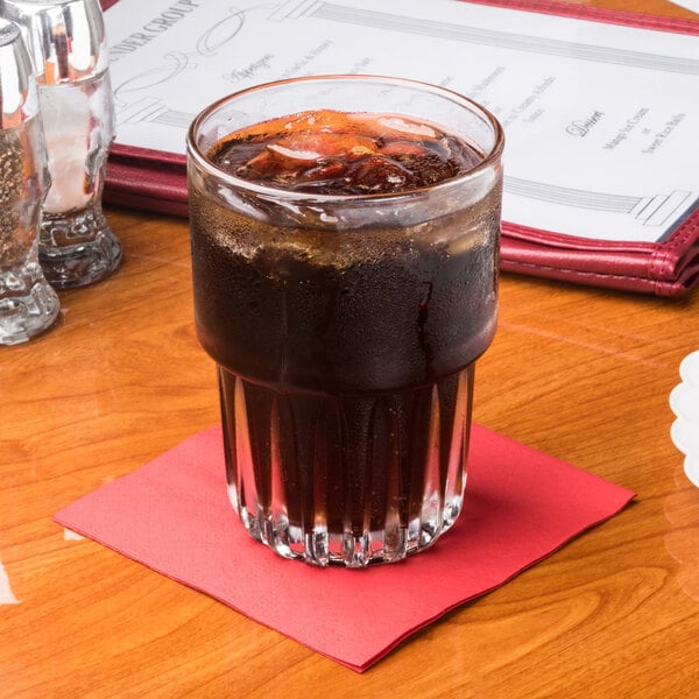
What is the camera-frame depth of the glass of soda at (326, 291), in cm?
76.9
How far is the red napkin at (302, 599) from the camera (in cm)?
79.7
